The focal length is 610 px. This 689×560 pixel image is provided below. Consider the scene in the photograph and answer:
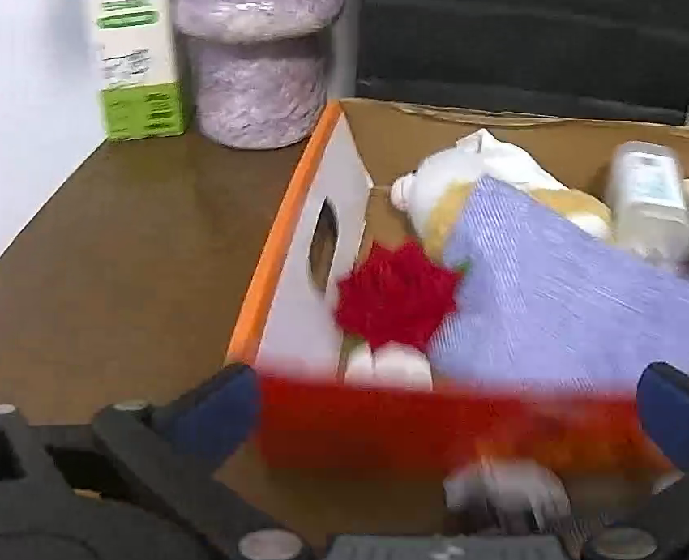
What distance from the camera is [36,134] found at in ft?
2.066

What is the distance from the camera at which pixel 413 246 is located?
28.9 centimetres

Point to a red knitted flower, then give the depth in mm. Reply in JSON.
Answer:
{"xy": [397, 298], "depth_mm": 280}

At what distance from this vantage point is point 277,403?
0.209m

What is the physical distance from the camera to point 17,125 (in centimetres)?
62.6

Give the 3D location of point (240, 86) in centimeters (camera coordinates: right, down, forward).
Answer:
(-8.2, -14.3, 43.7)

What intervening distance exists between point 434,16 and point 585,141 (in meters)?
0.135

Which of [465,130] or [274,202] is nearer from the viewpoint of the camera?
[465,130]

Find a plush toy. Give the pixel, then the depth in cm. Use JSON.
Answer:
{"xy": [448, 185], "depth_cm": 31.9}

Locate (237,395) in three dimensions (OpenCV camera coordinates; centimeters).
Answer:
(-2.5, 2.6, 13.6)

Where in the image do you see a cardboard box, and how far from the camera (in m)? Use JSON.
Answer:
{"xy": [310, 213], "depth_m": 0.293}

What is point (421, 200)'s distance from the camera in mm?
322

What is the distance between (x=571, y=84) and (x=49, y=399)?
1.274ft

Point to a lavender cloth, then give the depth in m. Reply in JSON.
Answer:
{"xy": [570, 302], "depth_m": 0.258}

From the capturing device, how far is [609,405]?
0.186 m

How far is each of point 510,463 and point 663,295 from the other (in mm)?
102

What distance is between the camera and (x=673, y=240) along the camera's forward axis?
0.270m

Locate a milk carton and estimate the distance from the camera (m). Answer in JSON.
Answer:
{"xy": [132, 2], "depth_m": 0.420}

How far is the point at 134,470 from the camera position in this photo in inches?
3.19

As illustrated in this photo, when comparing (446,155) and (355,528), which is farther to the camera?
(446,155)

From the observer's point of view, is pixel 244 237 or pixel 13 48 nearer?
pixel 244 237

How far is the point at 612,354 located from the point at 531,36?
0.804 ft

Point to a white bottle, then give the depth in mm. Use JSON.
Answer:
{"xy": [651, 197], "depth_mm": 284}
